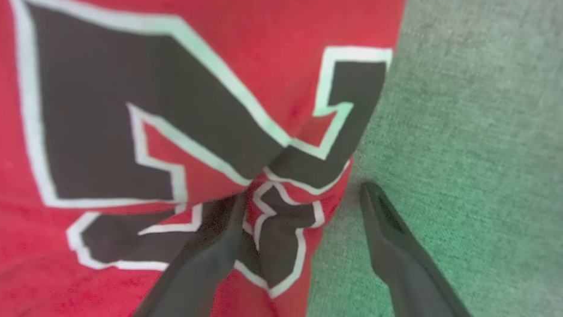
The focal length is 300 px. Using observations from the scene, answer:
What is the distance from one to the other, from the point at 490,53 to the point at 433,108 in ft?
0.066

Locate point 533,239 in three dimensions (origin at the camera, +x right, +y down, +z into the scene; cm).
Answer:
(7.7, 2.5, 8.6)

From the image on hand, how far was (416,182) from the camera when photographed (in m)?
0.086

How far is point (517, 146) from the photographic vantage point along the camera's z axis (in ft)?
0.259

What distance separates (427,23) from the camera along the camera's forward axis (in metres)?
0.073

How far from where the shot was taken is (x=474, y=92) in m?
0.076

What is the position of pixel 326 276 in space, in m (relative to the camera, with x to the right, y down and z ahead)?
(0.015, 0.038, 0.100)

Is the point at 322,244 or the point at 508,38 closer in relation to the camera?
the point at 508,38

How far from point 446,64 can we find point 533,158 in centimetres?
3.7

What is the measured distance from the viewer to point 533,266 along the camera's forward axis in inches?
3.50

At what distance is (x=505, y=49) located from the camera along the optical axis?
7.2cm

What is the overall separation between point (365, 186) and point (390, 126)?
0.061ft

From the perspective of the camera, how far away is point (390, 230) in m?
0.077

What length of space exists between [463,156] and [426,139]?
1.2cm

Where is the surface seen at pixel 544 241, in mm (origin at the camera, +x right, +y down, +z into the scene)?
(80, 25, 86)

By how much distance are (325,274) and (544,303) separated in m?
0.072

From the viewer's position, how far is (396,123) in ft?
0.267

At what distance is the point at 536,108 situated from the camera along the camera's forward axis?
75 millimetres

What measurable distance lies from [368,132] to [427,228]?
0.116 feet

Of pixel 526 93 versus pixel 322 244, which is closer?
pixel 526 93
